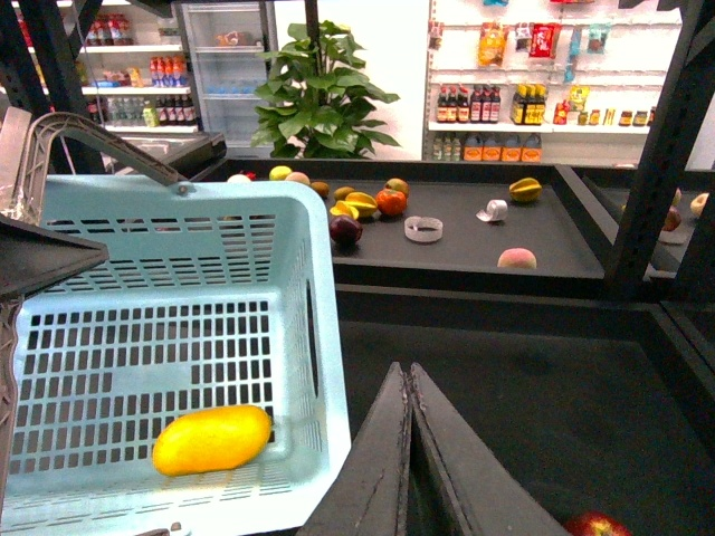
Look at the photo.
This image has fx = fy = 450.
**100 cm: is the surface at <658, 302> farther than that from the camera?
[1] No
[2] Yes**
1

**If you measured straight from the mango @ <212, 440> to the basket @ <169, 290> with a ruler, what would you get?
[1] 19 cm
[2] 10 cm**
1

**what is distance of the tape roll @ <423, 228> to the camera
[1] 116 cm
[2] 213 cm**
1

**Please determine whether the surface at <401, 468> is closer to the camera than the mango @ <212, 440>.
[1] Yes
[2] No**
1

**Which is nearer to the camera, would you say: the basket @ <169, 290> or the surface at <593, 398>?
[1] the surface at <593, 398>
[2] the basket @ <169, 290>**
2

